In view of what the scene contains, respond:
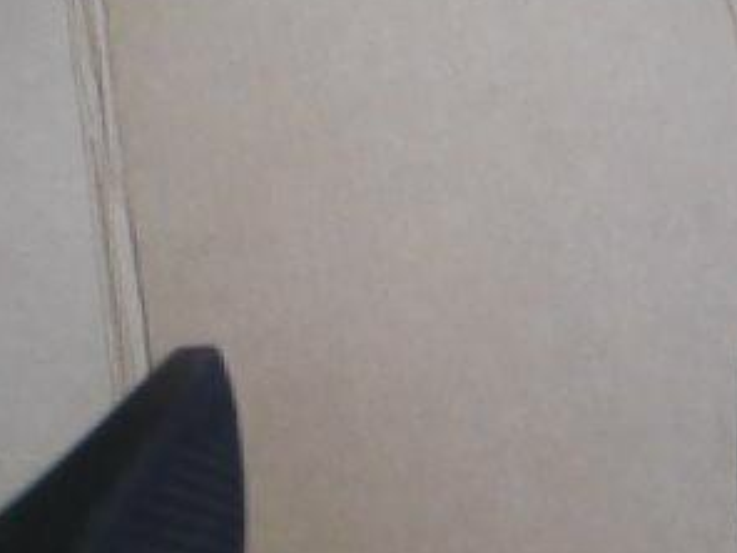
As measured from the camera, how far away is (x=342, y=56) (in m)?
0.34

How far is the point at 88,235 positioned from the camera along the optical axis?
0.33 m

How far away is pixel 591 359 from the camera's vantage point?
32.3cm

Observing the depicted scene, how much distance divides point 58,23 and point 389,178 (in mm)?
101

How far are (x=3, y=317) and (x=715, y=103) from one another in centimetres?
19.7

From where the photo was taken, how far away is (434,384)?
0.32 m

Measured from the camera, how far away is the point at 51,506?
0.303 feet

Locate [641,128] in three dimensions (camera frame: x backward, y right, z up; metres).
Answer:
(-0.332, 0.075, 0.040)

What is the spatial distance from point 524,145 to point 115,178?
0.11 m

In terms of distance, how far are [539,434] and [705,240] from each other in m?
0.07

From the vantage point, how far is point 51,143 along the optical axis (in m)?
0.34

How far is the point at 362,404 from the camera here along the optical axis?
0.32 metres

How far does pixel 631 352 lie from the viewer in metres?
0.32

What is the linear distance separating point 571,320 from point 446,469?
1.95 inches

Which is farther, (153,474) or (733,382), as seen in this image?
(733,382)

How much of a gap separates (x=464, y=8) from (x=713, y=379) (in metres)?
0.12

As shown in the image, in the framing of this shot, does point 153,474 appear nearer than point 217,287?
Yes

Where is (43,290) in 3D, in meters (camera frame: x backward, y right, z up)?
(-0.331, -0.083, -0.003)

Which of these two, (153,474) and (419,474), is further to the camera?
(419,474)

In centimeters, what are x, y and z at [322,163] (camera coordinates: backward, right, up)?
(-33.4, -1.3, 3.1)

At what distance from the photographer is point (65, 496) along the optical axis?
0.09 metres
